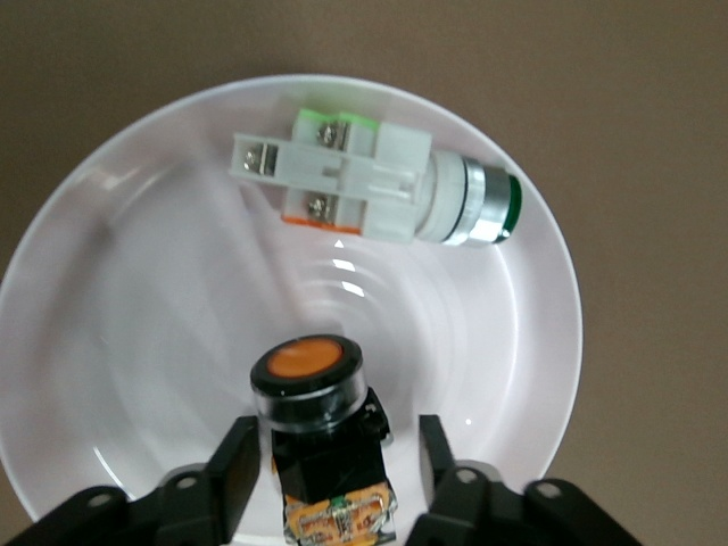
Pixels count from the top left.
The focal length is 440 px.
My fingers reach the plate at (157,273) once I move 5 centimetres to the left, 6 centimetres up and 2 centimetres back.
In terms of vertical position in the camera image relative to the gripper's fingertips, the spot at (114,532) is further down.
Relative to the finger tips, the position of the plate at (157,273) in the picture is higher.
